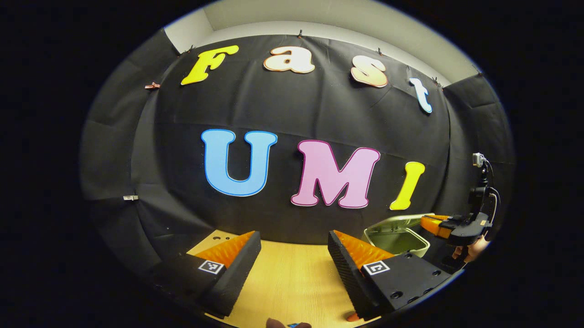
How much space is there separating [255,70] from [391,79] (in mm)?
690

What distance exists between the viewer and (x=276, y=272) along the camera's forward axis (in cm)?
45.0

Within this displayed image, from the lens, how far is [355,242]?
10.7cm

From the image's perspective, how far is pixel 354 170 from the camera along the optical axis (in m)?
0.549

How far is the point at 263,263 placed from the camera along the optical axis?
50.7cm

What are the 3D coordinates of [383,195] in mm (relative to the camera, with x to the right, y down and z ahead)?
(405, 141, 553)

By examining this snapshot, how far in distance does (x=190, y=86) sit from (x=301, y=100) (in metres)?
0.593

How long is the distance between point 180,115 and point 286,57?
59.6cm

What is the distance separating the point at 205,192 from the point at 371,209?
752mm

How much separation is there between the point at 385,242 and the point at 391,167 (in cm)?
36.2

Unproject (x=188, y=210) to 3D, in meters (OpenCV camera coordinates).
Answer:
(-0.543, 0.251, 0.591)

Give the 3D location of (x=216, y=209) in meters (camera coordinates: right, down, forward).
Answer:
(-0.360, 0.226, 0.602)

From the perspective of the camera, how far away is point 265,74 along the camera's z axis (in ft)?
1.689

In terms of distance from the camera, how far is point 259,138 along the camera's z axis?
534 mm

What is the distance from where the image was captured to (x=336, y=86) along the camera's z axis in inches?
20.66

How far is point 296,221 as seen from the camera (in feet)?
1.986

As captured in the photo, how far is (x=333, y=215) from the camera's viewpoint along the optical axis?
59.4 centimetres

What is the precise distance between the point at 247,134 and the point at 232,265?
1.735 ft
